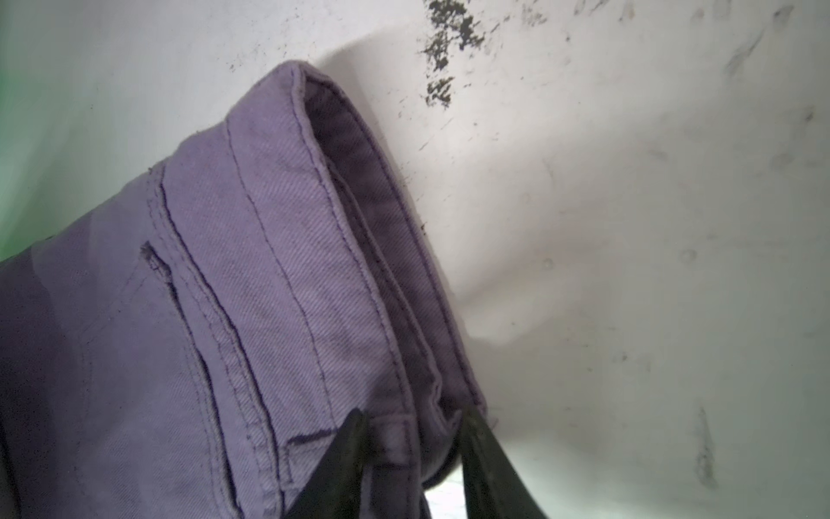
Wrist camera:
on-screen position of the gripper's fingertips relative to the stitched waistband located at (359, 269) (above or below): below
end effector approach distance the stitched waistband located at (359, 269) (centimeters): 2.0
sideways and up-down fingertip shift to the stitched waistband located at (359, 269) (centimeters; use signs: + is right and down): [-1.8, -4.2]
